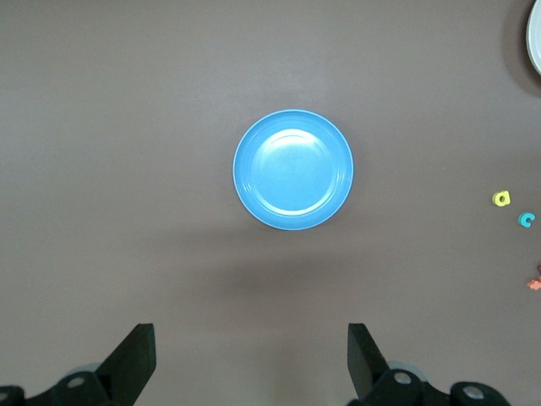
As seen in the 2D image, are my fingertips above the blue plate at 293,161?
no

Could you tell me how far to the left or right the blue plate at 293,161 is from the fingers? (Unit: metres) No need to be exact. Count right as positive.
+0.04

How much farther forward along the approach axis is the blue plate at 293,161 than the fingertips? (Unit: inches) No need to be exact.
16

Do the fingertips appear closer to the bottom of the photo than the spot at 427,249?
yes

